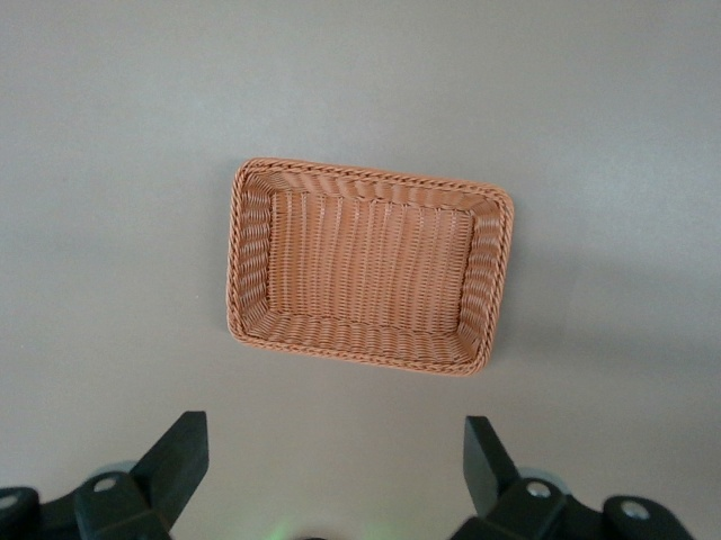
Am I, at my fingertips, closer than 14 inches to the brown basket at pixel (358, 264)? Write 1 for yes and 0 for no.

0

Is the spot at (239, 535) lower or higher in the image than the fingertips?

lower

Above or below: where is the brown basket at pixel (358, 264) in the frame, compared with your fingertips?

above

